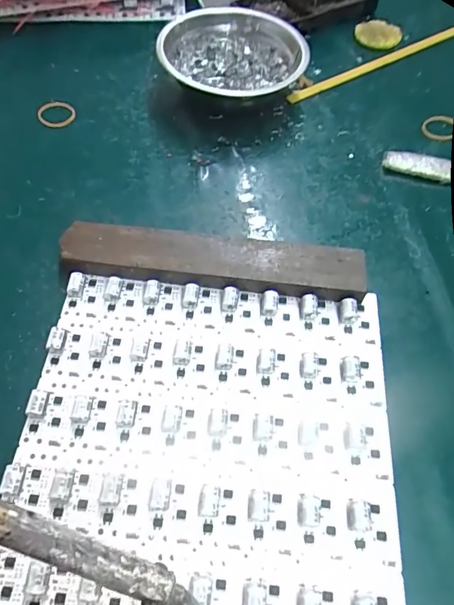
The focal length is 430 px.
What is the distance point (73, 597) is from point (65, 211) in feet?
0.79

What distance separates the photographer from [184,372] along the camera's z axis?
259 millimetres

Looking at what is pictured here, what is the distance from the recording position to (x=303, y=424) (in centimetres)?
24.7

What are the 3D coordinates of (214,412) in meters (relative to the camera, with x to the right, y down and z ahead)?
(-0.007, 0.061, 0.240)

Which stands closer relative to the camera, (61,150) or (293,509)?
(293,509)

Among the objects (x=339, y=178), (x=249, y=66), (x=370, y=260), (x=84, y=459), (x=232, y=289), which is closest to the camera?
(x=84, y=459)

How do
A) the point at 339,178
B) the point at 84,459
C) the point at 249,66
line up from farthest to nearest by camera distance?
the point at 249,66, the point at 339,178, the point at 84,459

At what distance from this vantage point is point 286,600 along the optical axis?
0.675 ft

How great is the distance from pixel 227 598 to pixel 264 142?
0.31 metres

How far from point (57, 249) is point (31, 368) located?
85 millimetres

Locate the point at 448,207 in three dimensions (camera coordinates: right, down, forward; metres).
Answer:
(0.169, -0.072, 0.332)

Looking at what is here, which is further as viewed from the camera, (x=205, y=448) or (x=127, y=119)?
(x=127, y=119)

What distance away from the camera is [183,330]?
10.77 inches

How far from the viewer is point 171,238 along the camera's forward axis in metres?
0.29

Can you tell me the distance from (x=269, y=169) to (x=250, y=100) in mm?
60

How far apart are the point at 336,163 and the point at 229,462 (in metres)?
0.24

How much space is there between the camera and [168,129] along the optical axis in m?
0.37

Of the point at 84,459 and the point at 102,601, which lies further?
the point at 84,459

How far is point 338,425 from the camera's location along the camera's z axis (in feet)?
0.81

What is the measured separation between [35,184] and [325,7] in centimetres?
33.1

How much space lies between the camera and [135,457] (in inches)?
9.33

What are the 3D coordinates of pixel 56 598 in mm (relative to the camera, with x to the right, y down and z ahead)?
(-80, 138, 203)

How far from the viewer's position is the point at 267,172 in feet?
1.13
